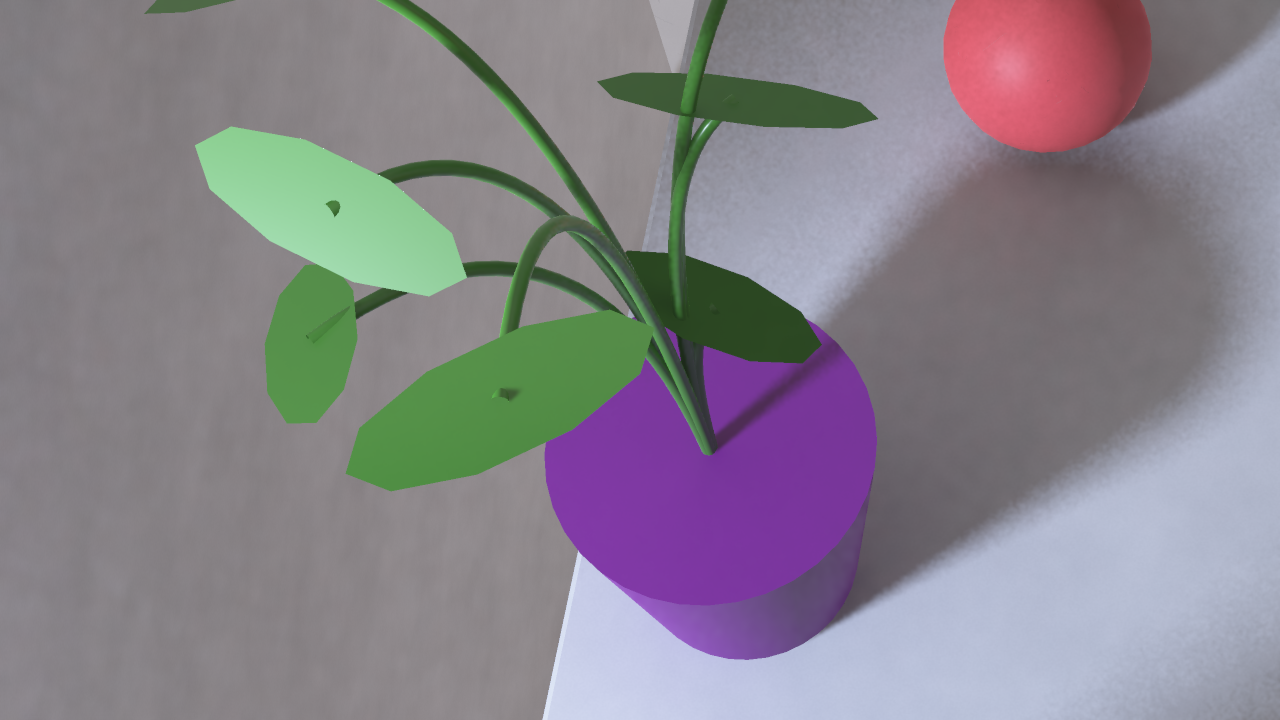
1. In this picture, how far from the camera is the spot at (857, 543)?
Roughly 1.25m.
2. In this picture, how far from the camera is the ball seen at (1047, 67)?
Roughly 1.30m.
3. In this picture, how far from the camera is the spot at (835, 516)?
Roughly 1.21m.
